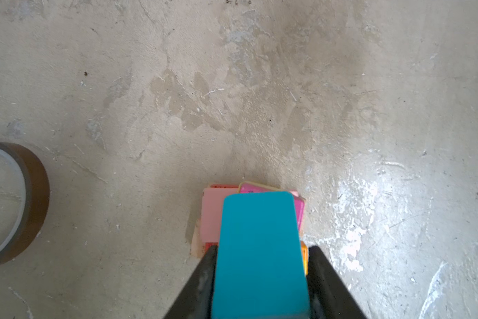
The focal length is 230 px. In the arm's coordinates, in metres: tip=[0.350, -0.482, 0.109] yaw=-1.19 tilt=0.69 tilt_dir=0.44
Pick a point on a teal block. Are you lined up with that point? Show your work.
Teal block: pixel (258, 258)
Spot straight below the gripper: (262, 263)
Error right in the picture ≈ -0.001 m
Error up in the picture ≈ 0.006 m
Picture right, in the arm's axes = (cos(yaw), sin(yaw)) = (cos(-1.19), sin(-1.19)) = (0.372, -0.928)
Picture up, in the arm's axes = (-sin(yaw), cos(yaw)) = (0.928, 0.372)
Move = error right × picture right + error up × picture up = -0.001 × (0.372, -0.928) + 0.006 × (0.928, 0.372) = (0.005, 0.003) m
New position = tip + move = (0.350, -0.482) + (0.005, 0.003) = (0.355, -0.479) m
Distance to move = √(0.005² + 0.003²) = 0.006 m
Lined up (within 0.02 m)? 0.006 < 0.02, so yes
